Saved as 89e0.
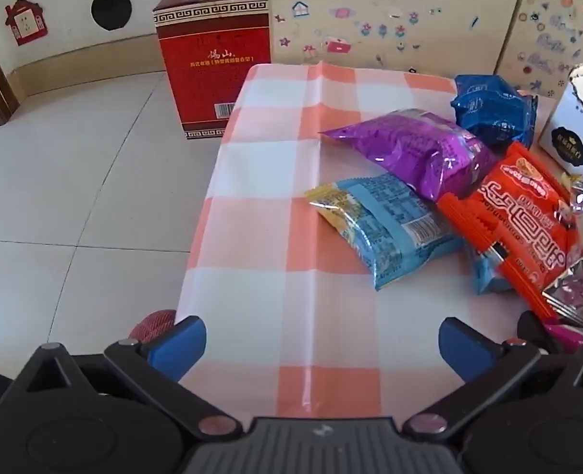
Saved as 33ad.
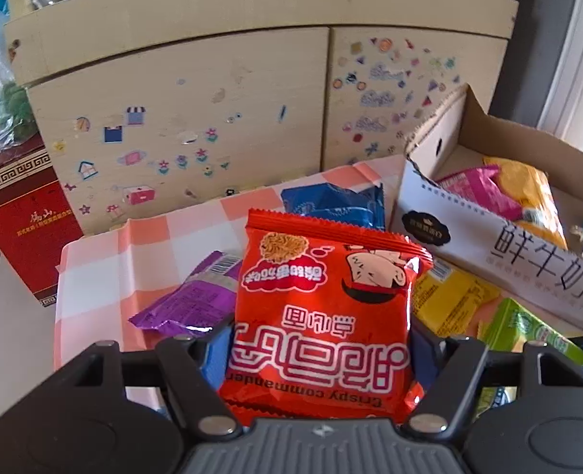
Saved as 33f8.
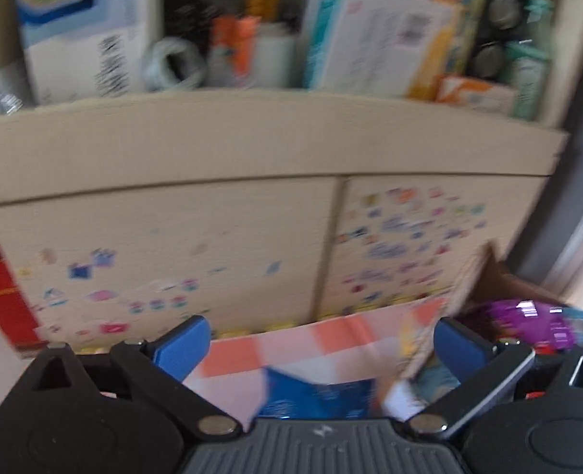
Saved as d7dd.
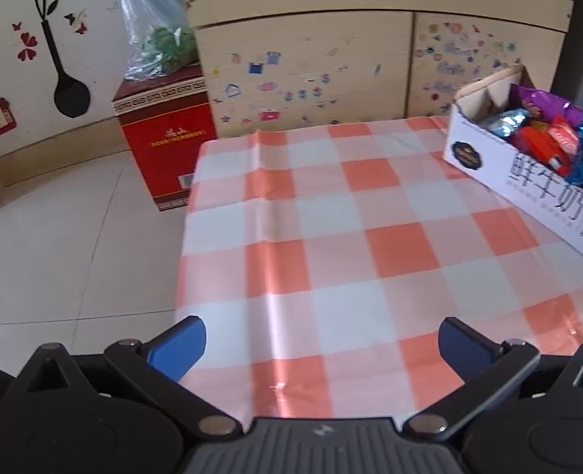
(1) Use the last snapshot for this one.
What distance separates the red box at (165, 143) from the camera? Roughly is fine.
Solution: 67 centimeters
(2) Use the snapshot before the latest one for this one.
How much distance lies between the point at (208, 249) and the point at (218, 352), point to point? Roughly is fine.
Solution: 10 centimeters
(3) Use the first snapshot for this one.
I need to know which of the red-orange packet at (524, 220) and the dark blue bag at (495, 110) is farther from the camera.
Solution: the dark blue bag
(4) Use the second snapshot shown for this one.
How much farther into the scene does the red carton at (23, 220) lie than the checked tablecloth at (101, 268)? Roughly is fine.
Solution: 16 centimeters
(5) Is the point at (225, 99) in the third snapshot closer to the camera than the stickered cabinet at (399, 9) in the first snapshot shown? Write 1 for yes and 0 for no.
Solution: 1
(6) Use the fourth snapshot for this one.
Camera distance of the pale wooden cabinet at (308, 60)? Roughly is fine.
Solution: 41 centimeters
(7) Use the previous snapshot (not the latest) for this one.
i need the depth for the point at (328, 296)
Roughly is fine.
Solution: 33 centimeters
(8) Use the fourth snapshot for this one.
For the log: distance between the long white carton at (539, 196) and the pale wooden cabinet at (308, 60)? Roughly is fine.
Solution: 31 centimeters
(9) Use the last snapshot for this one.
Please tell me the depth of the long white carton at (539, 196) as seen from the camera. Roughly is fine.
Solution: 27 centimeters
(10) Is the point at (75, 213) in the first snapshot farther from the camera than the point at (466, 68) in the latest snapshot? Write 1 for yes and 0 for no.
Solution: 1
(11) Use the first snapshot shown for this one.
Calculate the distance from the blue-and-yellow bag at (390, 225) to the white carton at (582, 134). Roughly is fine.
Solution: 20 centimeters
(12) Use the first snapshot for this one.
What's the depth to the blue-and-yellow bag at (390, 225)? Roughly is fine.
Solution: 20 centimeters
